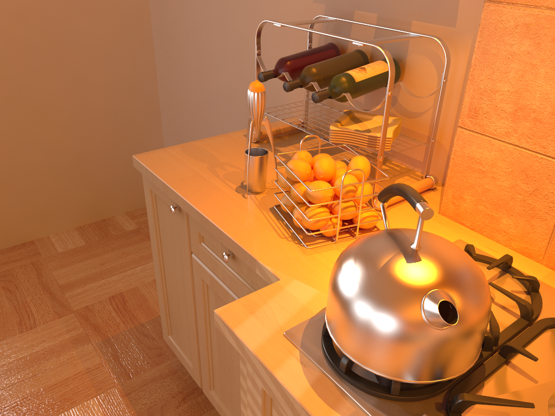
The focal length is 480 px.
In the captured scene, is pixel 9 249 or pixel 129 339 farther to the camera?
pixel 9 249

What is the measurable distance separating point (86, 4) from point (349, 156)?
161 centimetres

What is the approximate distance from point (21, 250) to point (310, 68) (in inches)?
77.8

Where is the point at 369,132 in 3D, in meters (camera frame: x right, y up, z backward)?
(0.23, 0.19, -1.19)

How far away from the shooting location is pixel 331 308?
28.6 inches

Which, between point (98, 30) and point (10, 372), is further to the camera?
point (98, 30)

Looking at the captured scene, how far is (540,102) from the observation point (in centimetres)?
90

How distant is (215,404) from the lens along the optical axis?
1531 millimetres

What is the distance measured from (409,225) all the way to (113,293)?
158cm

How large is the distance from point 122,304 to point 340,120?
1411mm

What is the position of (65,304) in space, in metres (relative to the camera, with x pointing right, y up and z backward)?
(-0.95, -0.43, -2.15)

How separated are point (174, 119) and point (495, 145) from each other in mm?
1943

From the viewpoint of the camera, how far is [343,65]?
1318mm

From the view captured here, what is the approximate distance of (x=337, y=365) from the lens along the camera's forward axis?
727 millimetres

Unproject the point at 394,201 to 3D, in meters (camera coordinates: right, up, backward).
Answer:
(0.29, 0.02, -1.18)

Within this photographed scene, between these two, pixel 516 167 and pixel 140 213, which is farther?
pixel 140 213

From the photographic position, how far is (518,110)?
0.94 m

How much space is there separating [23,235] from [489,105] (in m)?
2.40

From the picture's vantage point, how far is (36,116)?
92.5 inches

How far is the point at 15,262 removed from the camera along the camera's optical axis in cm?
241

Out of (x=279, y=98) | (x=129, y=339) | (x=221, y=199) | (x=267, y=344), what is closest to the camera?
(x=267, y=344)

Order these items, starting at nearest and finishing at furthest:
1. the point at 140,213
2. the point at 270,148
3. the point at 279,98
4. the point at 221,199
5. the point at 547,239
the point at 547,239 → the point at 221,199 → the point at 270,148 → the point at 279,98 → the point at 140,213

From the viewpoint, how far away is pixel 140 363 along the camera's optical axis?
1869 mm
